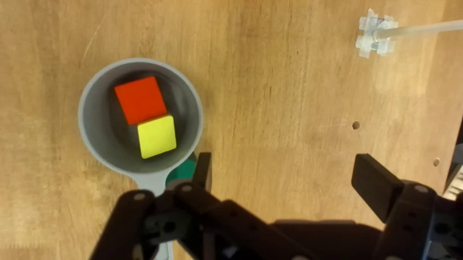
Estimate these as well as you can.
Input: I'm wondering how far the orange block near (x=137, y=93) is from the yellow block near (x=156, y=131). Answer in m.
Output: Roughly 0.034 m
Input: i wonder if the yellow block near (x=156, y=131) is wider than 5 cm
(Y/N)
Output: N
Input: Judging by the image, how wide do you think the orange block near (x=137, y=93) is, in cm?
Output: Roughly 3.2 cm
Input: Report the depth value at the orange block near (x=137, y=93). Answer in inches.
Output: Roughly 8.3 in
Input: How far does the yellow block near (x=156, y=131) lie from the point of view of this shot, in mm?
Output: Roughly 214 mm
